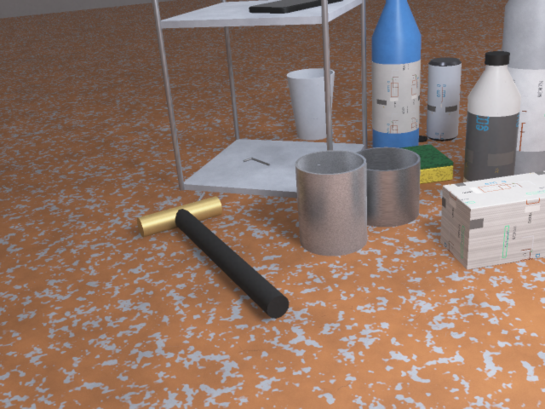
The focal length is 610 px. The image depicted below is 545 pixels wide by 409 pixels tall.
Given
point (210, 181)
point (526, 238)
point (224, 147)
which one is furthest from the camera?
point (224, 147)

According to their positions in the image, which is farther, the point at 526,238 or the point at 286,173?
the point at 286,173

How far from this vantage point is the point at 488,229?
638 mm

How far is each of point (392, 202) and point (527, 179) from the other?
6.13 inches

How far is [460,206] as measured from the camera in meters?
0.65

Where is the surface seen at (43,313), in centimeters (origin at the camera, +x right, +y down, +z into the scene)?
(-23.9, 11.4, 63.6)

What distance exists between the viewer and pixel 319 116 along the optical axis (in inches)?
42.61

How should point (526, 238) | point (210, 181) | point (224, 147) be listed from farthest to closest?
point (224, 147), point (210, 181), point (526, 238)

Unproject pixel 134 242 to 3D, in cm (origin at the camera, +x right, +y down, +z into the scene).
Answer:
(-17.6, 4.8, 77.5)

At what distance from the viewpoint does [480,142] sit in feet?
2.64

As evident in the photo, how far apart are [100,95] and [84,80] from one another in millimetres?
240

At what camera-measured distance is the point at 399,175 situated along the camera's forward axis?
73.5 cm

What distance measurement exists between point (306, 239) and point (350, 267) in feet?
0.21

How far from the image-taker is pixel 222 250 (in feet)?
2.24

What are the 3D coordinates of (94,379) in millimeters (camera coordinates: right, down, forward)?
(-155, 153, 533)

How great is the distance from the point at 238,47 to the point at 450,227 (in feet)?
5.17

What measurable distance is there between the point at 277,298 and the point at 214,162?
458 mm

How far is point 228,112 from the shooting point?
1328 mm

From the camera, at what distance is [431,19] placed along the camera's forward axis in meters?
2.39

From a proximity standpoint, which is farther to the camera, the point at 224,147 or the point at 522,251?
the point at 224,147

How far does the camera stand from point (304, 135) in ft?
3.62

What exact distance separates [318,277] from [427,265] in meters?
0.12
